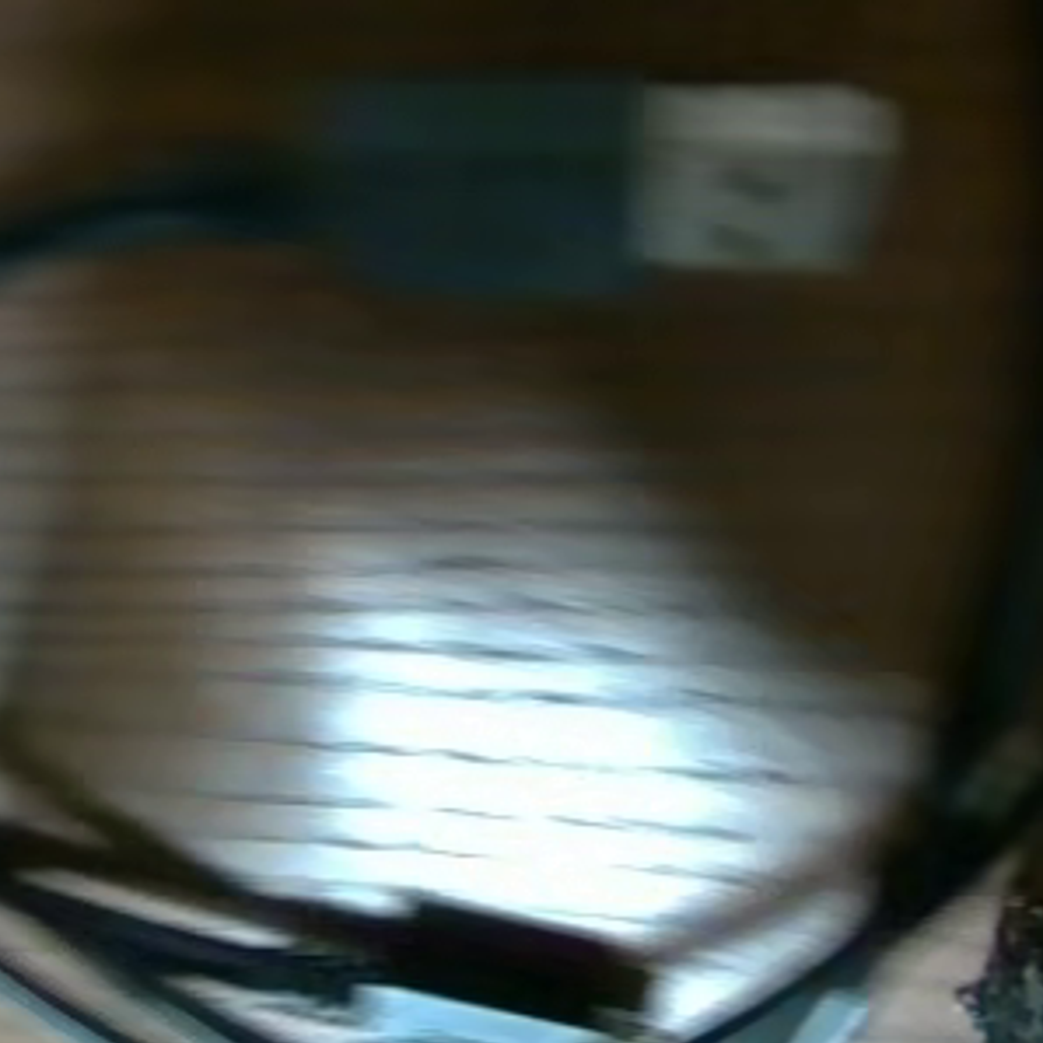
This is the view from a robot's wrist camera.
- width across the white plug: 1.1 cm.
- the white plug z distance from camera: 7.5 cm.
- physical length of the white plug: 1.6 cm.
